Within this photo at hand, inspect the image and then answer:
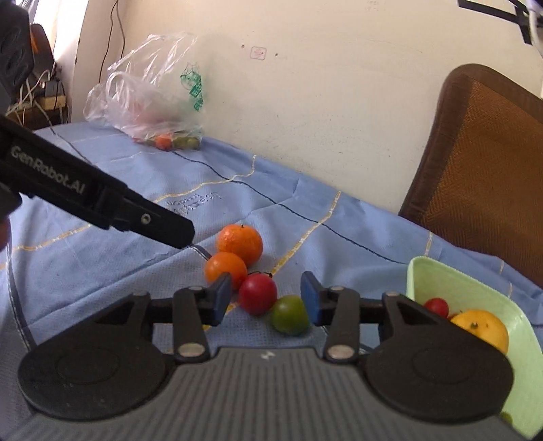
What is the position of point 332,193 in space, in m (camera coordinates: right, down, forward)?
(0.106, -0.038, 0.388)

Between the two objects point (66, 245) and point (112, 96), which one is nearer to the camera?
point (66, 245)

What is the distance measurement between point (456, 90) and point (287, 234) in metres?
0.302

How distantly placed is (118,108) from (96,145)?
8.5 centimetres

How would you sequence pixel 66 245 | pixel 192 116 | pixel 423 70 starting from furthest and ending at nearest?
pixel 192 116 → pixel 423 70 → pixel 66 245

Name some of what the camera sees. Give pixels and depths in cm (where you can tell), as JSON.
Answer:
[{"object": "big orange", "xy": [241, 244], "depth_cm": 20.2}, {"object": "small orange", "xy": [226, 268]}, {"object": "red fruit", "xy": [258, 293], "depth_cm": 16.6}, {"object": "blue cloth", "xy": [127, 260], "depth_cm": 18.7}]

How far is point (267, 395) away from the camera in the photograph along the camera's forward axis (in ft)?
0.133

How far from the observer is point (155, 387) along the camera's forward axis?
39mm

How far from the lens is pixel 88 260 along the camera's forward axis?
0.563 ft

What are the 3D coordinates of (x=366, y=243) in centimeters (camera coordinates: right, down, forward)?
(13.5, 3.5, 31.8)

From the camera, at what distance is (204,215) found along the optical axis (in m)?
0.275

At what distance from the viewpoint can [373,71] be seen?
311mm

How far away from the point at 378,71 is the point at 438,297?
318mm

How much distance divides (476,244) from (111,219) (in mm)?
434

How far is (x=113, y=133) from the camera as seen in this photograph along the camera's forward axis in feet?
1.542

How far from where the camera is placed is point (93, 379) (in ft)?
0.118

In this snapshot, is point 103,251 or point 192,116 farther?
point 192,116

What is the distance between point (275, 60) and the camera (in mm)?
384
